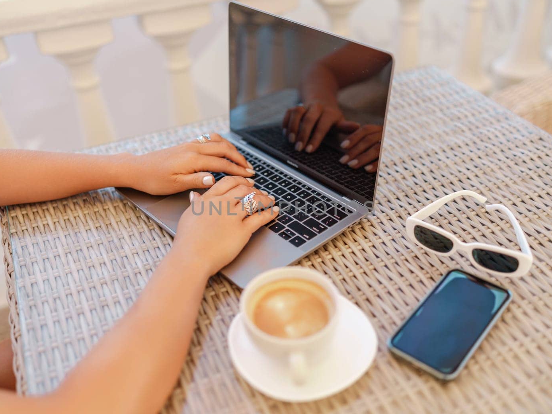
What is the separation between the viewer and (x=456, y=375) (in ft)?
1.62

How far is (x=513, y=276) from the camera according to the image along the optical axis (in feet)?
1.95

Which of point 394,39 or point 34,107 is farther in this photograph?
point 394,39

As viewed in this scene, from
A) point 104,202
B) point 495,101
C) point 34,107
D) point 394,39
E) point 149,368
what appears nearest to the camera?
point 149,368

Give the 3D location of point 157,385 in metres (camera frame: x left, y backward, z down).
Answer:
(0.11, -0.48, 0.17)

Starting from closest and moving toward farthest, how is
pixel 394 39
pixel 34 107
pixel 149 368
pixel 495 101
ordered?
pixel 149 368, pixel 495 101, pixel 34 107, pixel 394 39

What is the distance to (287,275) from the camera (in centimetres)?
53

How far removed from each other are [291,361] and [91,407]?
0.18 m

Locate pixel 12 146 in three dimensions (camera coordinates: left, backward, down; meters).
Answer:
(0.59, -1.16, -0.14)

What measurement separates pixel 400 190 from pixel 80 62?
2.47 ft

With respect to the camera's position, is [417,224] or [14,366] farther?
[417,224]

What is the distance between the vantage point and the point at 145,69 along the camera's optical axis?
1.48 meters

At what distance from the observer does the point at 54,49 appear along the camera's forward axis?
1032 mm

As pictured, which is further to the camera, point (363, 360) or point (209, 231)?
point (209, 231)

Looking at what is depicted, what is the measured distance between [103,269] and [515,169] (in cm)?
62

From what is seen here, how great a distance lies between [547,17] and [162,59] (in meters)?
1.53

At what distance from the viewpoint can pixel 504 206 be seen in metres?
0.69

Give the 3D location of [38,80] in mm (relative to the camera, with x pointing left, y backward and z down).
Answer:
(629, -1366, -336)

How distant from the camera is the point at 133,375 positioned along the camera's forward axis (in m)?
0.48

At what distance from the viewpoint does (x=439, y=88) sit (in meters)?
1.01

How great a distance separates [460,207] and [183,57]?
79 centimetres

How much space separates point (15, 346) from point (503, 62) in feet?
5.30

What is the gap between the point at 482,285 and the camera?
581 mm
